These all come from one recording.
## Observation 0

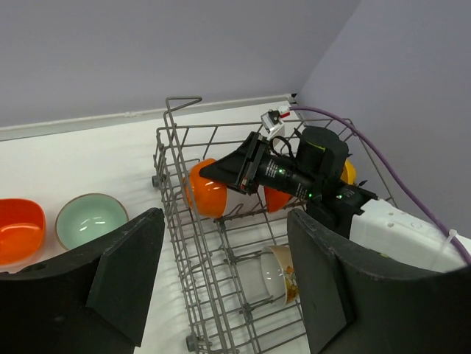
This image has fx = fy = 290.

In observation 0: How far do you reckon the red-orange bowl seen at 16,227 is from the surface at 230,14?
~587 mm
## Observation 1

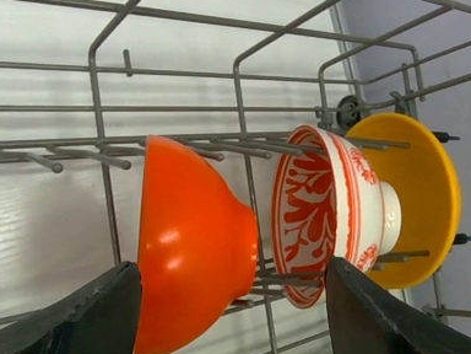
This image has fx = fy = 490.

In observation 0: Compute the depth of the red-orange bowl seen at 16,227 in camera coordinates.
It's roughly 516 mm from the lens.
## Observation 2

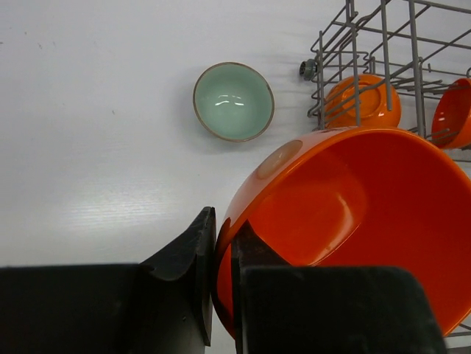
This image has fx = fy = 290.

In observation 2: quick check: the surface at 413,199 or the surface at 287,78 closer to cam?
It's the surface at 413,199.
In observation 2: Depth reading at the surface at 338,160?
Around 170 mm.
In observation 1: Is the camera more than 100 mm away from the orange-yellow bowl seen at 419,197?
Yes
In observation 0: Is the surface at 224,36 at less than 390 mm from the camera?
No
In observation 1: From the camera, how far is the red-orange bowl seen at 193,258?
That's 209 mm.
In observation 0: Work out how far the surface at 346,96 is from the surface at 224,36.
Roughly 390 mm in a straight line.
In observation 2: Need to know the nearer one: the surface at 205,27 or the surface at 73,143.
The surface at 73,143 sits closer.
